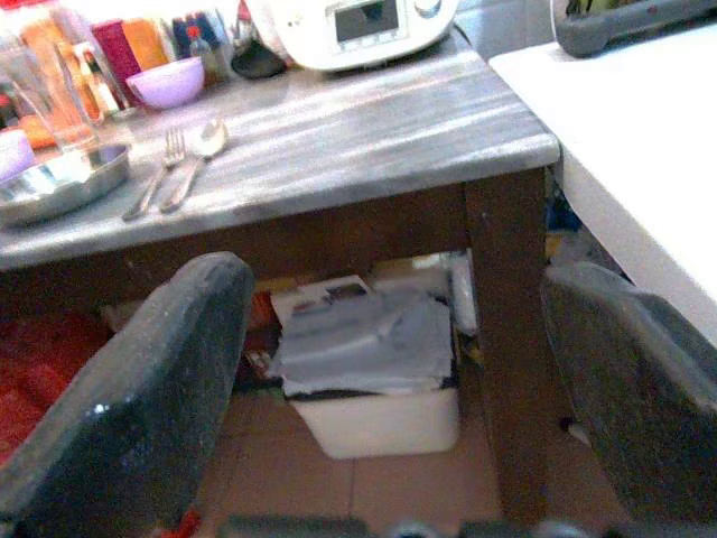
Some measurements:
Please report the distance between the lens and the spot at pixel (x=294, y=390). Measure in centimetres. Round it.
Somewhere near 84 cm.

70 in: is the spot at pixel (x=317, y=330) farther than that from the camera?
no

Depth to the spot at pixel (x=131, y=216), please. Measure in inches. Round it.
About 15 in.

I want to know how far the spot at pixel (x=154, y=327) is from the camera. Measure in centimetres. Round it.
It's about 7 cm away.

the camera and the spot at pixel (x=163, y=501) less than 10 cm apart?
yes

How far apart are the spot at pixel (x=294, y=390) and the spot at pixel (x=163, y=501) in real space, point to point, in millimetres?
I'd say 809 mm.

